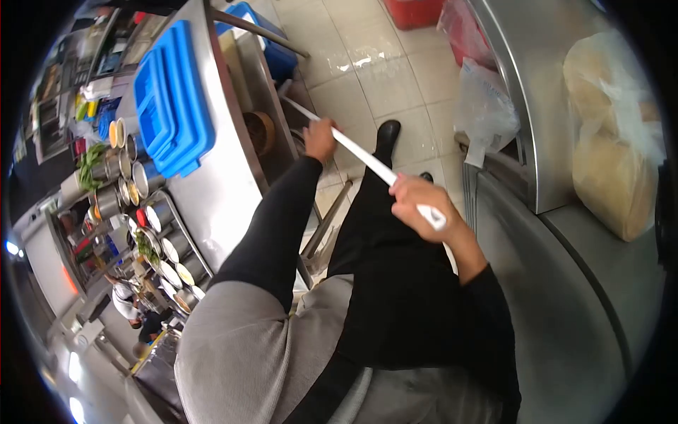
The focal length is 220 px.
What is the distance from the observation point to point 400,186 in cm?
32.4

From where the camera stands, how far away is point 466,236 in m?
0.303

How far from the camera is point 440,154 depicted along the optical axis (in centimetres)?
112.5

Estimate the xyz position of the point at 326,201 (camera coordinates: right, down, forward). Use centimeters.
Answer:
(-8.7, -8.8, 138.1)

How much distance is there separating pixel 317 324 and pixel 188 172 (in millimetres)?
541

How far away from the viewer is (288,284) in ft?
0.794

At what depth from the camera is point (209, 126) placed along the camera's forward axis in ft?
1.294

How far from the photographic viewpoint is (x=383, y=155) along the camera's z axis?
1.116 m

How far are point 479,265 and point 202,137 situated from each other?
60.5 cm

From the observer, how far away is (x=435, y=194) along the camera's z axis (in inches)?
11.46

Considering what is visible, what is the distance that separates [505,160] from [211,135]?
2.531ft

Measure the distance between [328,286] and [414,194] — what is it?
182 millimetres

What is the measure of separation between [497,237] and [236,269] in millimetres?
688

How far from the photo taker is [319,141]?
0.502 m

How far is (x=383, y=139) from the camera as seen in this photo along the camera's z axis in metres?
1.104

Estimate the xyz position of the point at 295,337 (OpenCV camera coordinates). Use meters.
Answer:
(-0.036, 0.098, 0.153)

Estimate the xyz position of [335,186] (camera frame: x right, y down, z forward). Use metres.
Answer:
(-0.032, -0.179, 1.358)
